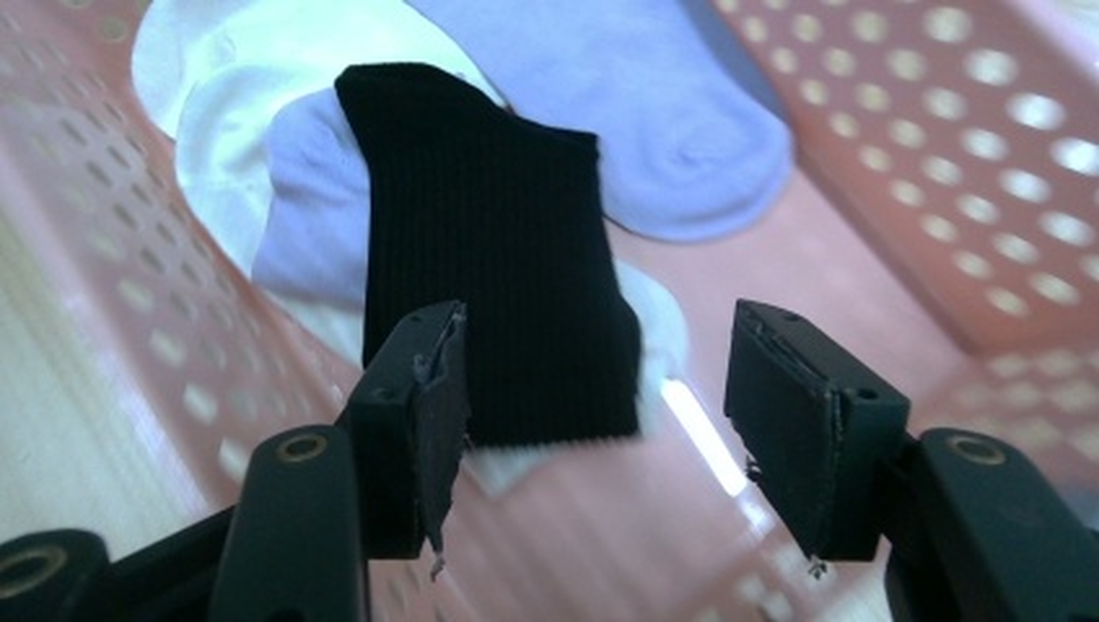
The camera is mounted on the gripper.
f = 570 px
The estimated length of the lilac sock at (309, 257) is 7 centimetres.
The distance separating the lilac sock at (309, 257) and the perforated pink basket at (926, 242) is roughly 20 centimetres.
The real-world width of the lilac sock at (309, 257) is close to 3 centimetres.
